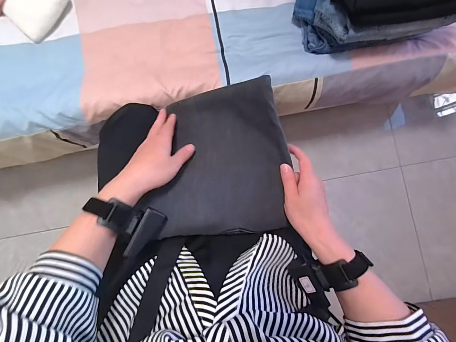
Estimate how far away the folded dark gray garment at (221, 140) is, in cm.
42.0
